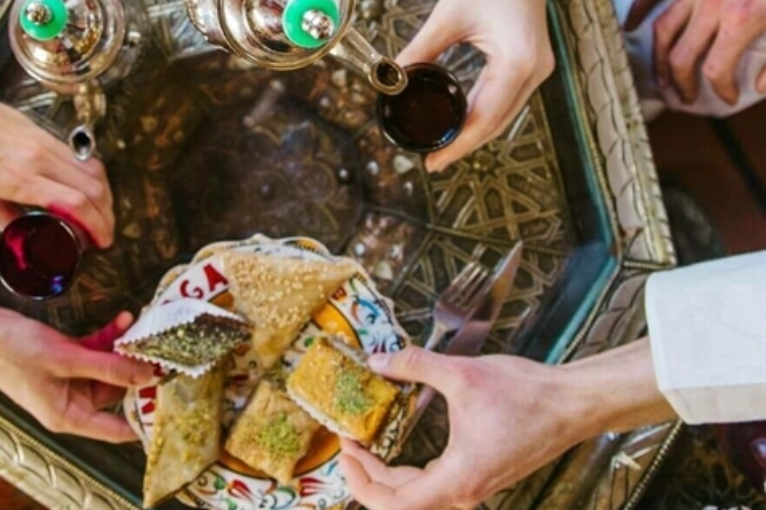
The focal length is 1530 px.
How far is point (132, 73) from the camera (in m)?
1.12
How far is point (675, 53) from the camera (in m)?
1.19
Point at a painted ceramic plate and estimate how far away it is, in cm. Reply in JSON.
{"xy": [321, 460], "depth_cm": 106.7}
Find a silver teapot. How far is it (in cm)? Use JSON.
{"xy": [73, 13], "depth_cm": 101.4}
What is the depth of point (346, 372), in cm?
104.0
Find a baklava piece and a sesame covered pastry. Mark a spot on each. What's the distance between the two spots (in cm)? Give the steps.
Baklava piece: pixel (185, 337), depth ≈ 104.7 cm
Sesame covered pastry: pixel (184, 433), depth ≈ 104.3 cm
Gap in the image plane ≈ 6.5 cm
Depth gap = 104.7 − 104.3 = 0.4 cm
Distance = √(gap in the image plane² + depth gap²) = √(6.5² + 0.4²) = 6.5 cm
